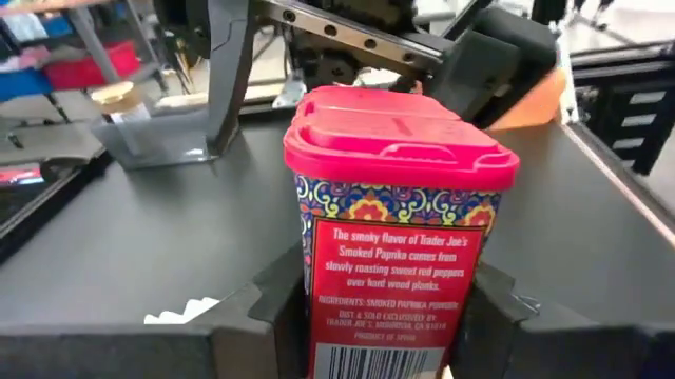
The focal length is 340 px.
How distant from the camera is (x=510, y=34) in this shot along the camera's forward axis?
148mm

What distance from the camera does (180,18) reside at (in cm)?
16.7

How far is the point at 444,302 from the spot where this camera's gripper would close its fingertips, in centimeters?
4.6

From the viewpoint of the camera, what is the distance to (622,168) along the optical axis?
1.246ft

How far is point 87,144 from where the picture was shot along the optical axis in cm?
273.1

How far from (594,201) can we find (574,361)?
390 mm

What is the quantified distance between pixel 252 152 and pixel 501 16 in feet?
1.417

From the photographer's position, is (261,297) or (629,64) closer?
(261,297)

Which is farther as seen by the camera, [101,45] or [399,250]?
[101,45]

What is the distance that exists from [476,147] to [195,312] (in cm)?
26.4

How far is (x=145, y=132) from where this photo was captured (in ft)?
1.644

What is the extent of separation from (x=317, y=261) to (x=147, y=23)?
364.5cm

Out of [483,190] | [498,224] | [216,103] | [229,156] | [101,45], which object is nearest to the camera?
[483,190]

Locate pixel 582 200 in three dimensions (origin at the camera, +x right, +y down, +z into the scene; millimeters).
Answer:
(250, 8, 350)

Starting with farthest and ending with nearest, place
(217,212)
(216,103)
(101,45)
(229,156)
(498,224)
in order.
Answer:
(101,45) > (229,156) > (217,212) > (498,224) > (216,103)

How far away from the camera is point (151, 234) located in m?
0.406

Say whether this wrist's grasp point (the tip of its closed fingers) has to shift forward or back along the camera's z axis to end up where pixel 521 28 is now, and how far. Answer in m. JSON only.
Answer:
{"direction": "forward", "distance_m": 0.042}

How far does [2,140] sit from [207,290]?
3.910 metres

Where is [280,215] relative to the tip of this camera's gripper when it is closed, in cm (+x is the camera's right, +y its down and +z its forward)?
(-8.1, 0.7, 29.0)

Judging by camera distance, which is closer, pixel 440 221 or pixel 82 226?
pixel 440 221

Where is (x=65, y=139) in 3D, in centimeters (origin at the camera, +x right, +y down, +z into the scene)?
(-234.3, -45.5, 288.2)

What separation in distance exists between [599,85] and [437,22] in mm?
424

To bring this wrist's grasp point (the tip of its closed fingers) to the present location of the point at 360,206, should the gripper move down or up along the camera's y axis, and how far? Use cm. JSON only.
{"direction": "up", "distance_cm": 1.7}

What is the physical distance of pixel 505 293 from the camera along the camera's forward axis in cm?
6.5

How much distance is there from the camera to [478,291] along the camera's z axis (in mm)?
69

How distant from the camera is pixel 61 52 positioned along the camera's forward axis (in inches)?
105.16

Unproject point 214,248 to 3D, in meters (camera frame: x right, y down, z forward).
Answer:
(-0.137, 0.061, 0.371)
